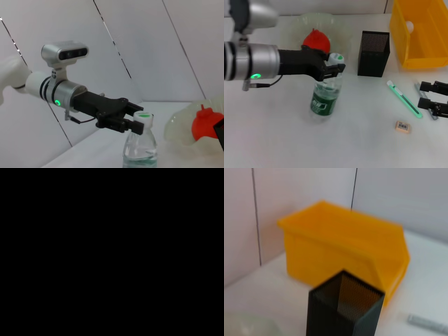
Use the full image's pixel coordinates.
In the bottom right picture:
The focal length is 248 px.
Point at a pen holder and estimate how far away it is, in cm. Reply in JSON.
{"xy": [342, 323], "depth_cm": 28.7}
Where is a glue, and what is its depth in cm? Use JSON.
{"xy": [441, 327], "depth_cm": 42.1}
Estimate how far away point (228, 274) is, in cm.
44.9
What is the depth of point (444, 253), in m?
0.664
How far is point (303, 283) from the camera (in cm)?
49.0
